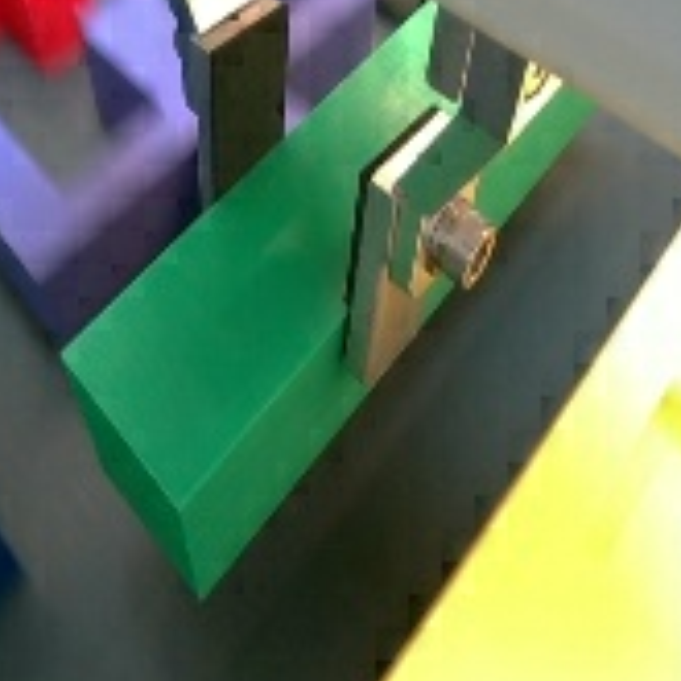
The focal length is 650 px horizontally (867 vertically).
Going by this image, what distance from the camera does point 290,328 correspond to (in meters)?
0.13

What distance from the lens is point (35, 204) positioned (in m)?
0.19

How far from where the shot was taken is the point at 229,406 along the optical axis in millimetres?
120

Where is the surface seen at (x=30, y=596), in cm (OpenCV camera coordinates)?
(-8.5, 5.3, 16.6)

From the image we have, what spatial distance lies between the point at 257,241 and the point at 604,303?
0.14 meters

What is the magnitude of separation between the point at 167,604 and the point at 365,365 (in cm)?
8.1

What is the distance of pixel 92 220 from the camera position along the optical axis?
0.19 metres

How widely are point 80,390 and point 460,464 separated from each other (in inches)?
4.52

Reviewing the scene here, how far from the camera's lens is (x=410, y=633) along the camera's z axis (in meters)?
0.17

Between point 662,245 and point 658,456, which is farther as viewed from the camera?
point 662,245

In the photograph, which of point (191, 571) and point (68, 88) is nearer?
point (191, 571)

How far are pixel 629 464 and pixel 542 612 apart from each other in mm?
34

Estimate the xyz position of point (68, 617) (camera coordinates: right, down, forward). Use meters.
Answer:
(-0.073, 0.056, 0.164)

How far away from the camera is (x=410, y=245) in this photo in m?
0.11

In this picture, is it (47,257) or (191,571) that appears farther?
(47,257)

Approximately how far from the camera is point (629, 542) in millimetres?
132

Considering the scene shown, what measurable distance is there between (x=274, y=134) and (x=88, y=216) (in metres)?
0.08

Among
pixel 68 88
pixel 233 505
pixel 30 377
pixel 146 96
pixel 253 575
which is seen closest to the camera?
pixel 233 505

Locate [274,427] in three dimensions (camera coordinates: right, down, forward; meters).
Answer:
(-0.013, 0.013, 0.127)

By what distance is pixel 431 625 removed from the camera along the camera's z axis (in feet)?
0.39

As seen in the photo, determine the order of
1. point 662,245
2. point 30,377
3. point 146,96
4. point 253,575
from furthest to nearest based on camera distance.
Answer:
point 662,245 → point 146,96 → point 30,377 → point 253,575

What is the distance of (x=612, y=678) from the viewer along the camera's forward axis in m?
0.12
